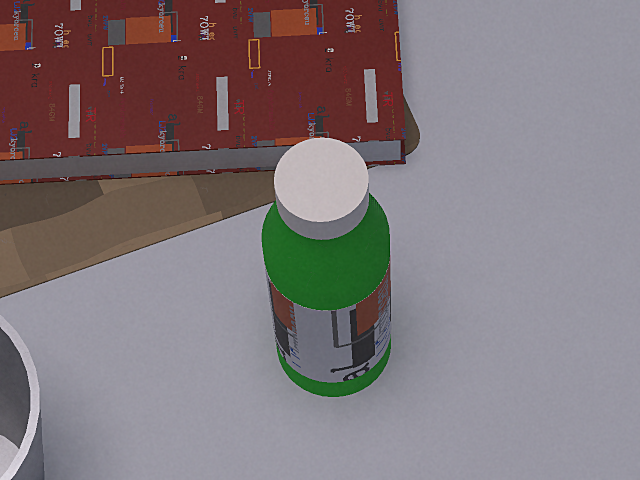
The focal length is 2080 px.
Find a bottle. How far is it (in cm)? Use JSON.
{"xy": [328, 269], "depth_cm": 67.7}
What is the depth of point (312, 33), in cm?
81.3
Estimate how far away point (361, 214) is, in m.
0.66
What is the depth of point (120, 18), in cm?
81.9
